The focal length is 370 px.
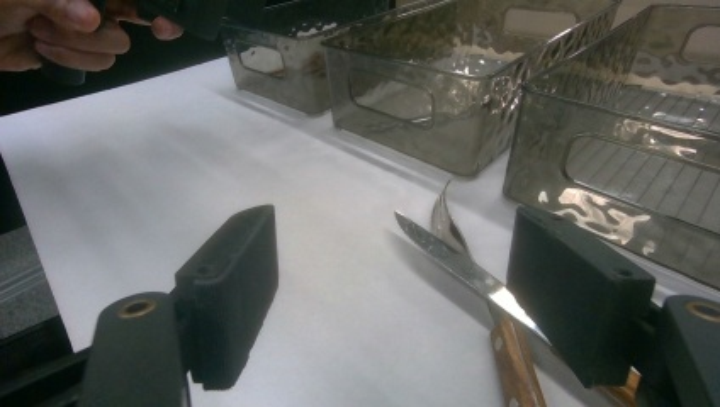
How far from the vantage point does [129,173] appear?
1.013ft

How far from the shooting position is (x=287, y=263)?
21.7cm

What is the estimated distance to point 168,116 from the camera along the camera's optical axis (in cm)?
39.7

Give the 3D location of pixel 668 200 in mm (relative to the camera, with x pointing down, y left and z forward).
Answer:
(-1, -151, 179)

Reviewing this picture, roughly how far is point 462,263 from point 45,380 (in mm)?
169

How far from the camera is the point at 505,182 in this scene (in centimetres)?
24.4

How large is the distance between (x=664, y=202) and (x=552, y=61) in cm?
15.6

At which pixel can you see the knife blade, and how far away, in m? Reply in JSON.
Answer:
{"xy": [450, 258], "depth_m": 0.197}

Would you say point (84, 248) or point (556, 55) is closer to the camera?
point (84, 248)

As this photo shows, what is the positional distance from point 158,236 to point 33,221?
107mm

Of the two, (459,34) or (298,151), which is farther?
(459,34)

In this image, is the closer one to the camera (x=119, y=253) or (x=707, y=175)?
(x=707, y=175)

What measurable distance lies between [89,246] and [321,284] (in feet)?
0.530

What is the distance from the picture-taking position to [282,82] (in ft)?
1.228

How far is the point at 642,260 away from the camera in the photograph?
200 millimetres

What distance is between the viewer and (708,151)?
0.515 feet

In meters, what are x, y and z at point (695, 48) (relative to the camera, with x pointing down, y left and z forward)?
(-0.142, -0.307, 0.336)

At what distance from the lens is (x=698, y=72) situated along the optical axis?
34.3 cm
